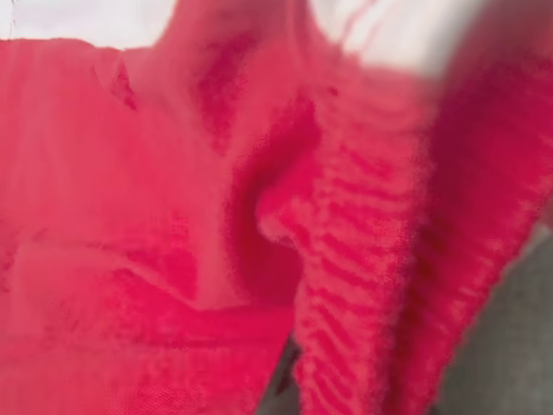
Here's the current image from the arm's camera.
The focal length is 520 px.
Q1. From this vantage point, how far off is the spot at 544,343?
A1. 7.7cm

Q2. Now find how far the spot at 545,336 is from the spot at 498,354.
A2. 0.8cm

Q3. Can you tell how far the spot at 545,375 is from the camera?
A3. 7.5cm

